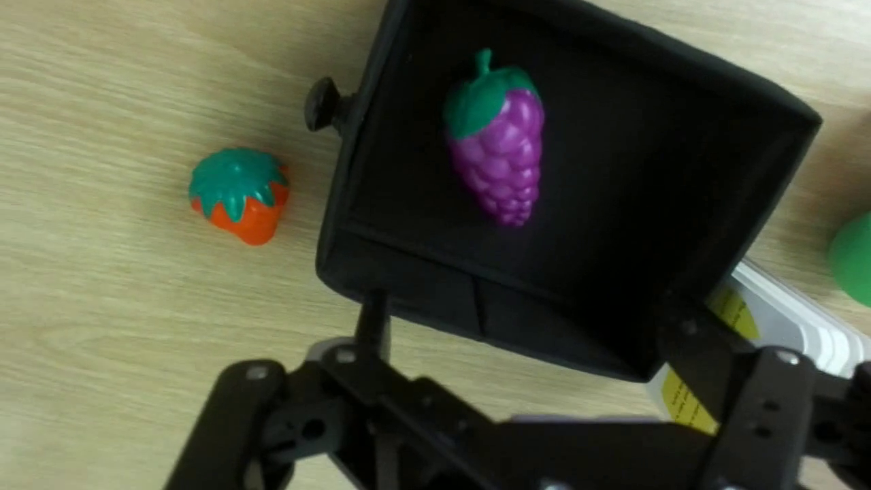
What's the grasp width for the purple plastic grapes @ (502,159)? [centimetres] 3.9 centimetres
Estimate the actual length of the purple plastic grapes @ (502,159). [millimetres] 61 millimetres
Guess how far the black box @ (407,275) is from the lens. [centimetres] 23.0 centimetres
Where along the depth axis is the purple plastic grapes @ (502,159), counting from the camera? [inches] 8.0 inches
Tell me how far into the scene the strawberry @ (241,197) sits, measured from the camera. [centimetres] 22.1 centimetres
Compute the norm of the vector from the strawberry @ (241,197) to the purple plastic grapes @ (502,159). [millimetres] 115 millimetres
